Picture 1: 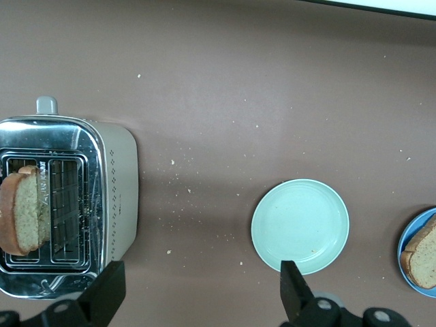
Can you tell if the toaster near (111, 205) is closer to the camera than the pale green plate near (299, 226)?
Yes

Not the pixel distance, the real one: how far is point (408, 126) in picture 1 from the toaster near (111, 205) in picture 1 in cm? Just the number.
57.9

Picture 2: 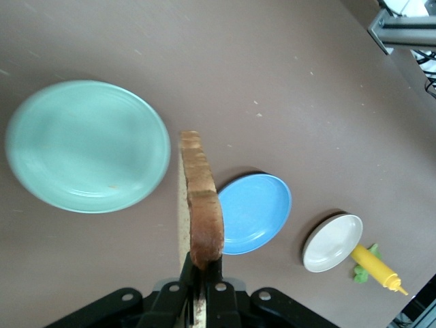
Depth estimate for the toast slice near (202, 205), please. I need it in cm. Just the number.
13.7

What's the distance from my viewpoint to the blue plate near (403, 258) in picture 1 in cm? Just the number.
53.5

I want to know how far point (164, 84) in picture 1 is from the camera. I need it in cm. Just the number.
50.9

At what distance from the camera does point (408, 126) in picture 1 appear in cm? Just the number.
53.6

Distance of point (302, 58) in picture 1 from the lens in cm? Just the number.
51.4

